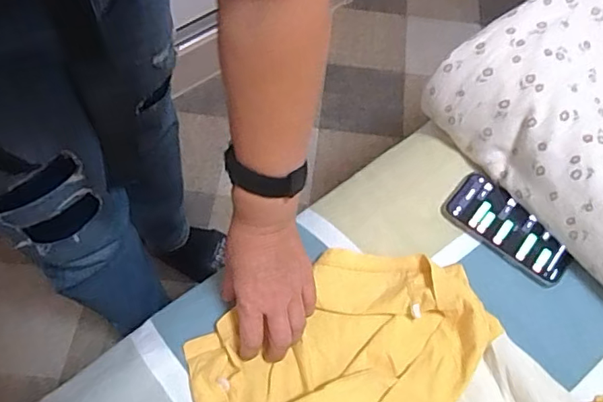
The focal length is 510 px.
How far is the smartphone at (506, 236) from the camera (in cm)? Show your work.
Edge pixels: (455, 189), (567, 268)
Actual size parallel to the image plane ≈ 15.6 cm
Size in pixels = √((567 − 455)² + (268 − 189)²) = 137 px
Distance from the camera = focal length × actual size ÷ size in pixels = 510 × 15.6 ÷ 137 = 58.1 cm
